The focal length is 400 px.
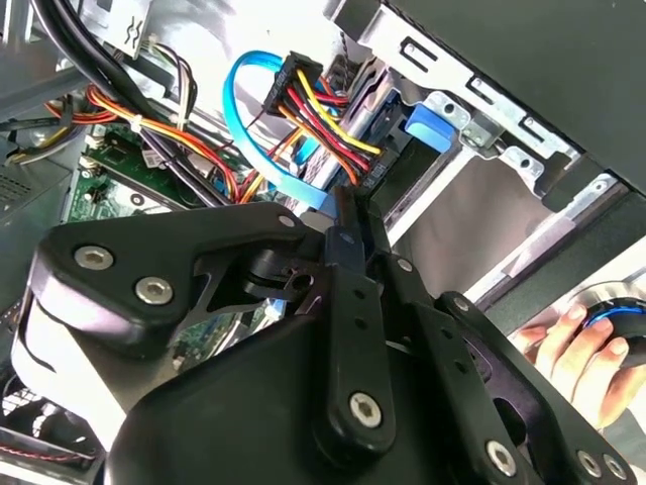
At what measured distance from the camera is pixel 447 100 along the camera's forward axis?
0.440 feet

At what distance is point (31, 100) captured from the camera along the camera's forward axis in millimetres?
213

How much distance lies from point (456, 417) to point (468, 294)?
0.353 ft

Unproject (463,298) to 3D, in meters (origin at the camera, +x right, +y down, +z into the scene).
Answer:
(0.044, 0.018, 0.124)

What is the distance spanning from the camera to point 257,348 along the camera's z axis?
76 millimetres

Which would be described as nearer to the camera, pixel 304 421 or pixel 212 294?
pixel 304 421

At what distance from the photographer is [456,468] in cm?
6.6

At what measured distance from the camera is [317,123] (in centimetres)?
14.7

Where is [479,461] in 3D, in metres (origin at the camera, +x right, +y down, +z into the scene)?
(0.025, 0.035, 0.063)

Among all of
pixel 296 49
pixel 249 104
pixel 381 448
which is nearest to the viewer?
pixel 381 448

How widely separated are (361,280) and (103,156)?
10.25 inches

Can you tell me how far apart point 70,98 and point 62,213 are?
0.459ft

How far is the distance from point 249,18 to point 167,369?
0.854ft

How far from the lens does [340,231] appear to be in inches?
4.83

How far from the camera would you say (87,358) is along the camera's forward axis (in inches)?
2.68

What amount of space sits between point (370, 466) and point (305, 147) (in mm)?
202

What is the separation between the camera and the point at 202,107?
1.000 feet

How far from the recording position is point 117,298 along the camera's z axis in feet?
0.225

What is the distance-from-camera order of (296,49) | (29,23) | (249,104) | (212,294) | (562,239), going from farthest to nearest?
(249,104) → (296,49) → (29,23) → (562,239) → (212,294)

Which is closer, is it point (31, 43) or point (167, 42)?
point (31, 43)

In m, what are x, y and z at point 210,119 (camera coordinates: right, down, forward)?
(-0.087, -0.093, 0.309)

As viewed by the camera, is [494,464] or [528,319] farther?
[528,319]

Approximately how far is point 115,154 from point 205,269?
0.243 meters
